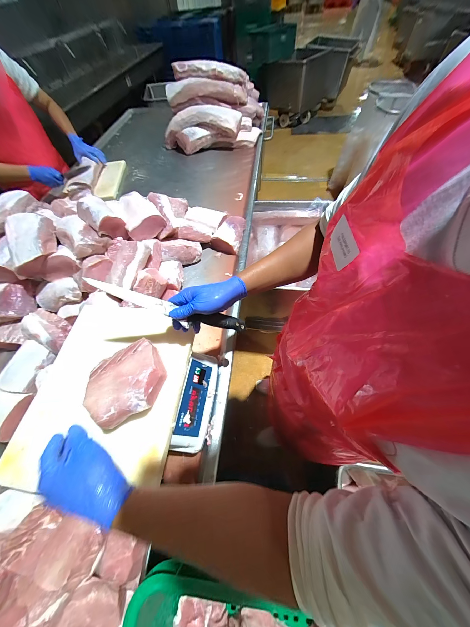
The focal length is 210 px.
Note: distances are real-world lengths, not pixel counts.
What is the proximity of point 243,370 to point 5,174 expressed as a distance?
1.593 meters

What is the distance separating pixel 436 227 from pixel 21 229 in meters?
0.909

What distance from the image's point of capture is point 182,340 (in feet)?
1.551

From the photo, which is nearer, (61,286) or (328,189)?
(61,286)

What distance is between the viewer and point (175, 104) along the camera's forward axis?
3.879 ft

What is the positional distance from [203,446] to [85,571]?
0.383 metres

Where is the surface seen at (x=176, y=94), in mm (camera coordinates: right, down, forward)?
(-317, -1194, 1142)

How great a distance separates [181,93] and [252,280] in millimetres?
1398

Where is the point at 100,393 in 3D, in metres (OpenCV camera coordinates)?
(-0.240, 0.143, 0.372)

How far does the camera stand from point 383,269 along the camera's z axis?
18.0 cm

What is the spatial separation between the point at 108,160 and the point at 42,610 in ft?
5.792

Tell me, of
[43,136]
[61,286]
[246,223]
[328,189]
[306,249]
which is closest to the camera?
[306,249]

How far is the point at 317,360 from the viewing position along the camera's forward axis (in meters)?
0.210

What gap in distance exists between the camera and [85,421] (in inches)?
16.02

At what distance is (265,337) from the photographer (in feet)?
5.116

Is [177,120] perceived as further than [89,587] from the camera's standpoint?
Yes

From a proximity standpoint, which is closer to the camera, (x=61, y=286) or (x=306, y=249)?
(x=306, y=249)

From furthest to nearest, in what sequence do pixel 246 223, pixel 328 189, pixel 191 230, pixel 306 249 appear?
1. pixel 328 189
2. pixel 246 223
3. pixel 191 230
4. pixel 306 249

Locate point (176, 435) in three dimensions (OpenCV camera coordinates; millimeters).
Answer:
(-126, 265, 452)

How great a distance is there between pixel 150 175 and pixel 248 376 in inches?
55.03

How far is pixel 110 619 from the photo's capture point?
1.508ft

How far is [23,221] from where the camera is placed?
60.6 centimetres

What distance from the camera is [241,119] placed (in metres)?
1.200
